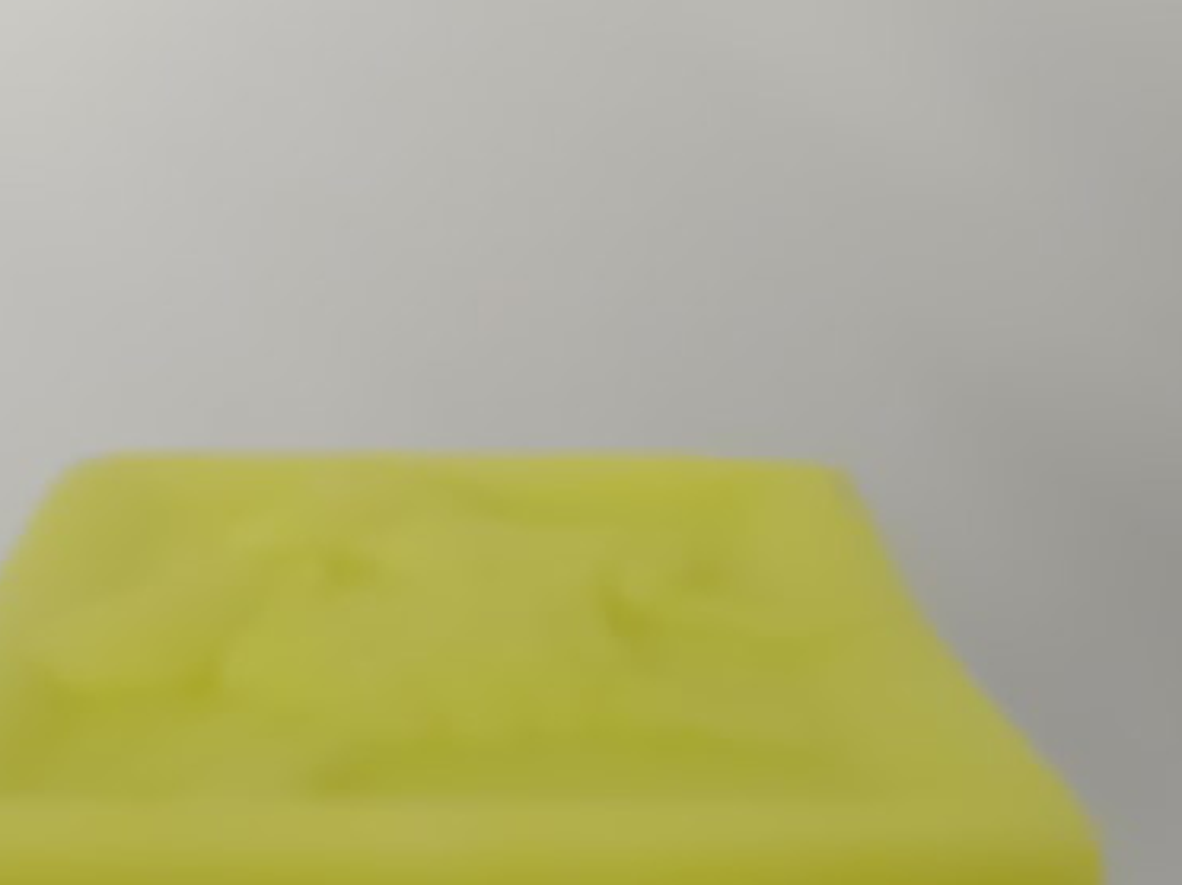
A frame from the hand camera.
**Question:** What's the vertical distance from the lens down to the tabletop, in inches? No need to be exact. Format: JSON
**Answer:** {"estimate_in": 14}

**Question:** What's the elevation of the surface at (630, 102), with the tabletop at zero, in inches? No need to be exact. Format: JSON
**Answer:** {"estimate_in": 0}

